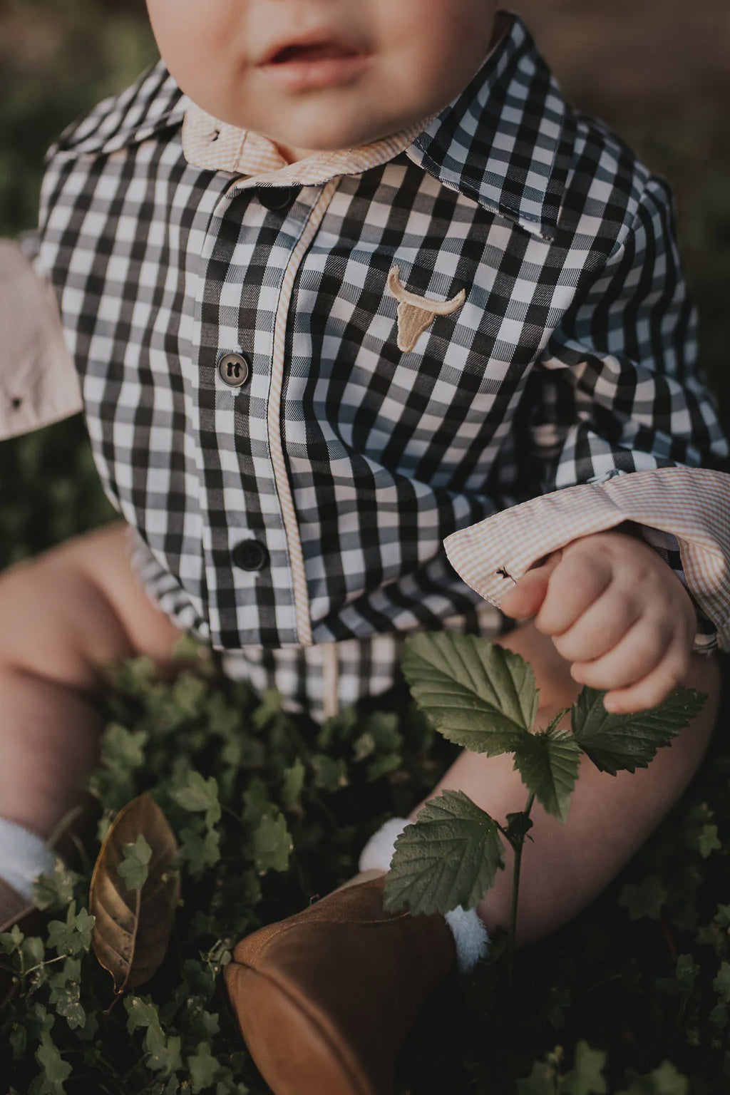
**Question:** What's the length of the vector from the white sock at column 453, row 919 to the shirt collar at column 451, row 142?
**Answer:** Approx. 30.9 centimeters.

**Question:** What's the length of the vector from the dried brown leaf at column 137, row 908 to the peach gingham trim at column 277, row 415?
**Answer:** Approx. 20.8 centimeters.

**Question:** What's the length of the vector from the spot at column 662, row 635 to the plant stem at column 513, row 905?
**Answer:** Approx. 11.8 centimeters.

**Question:** What's the length of the vector from the spot at column 505, row 332 to the spot at column 210, row 350?
**Answer:** Approx. 12.1 centimeters.

**Question:** What's the distance from my viewpoint to the white sock at column 453, row 919?
**Answer:** Approx. 59.7 centimeters.

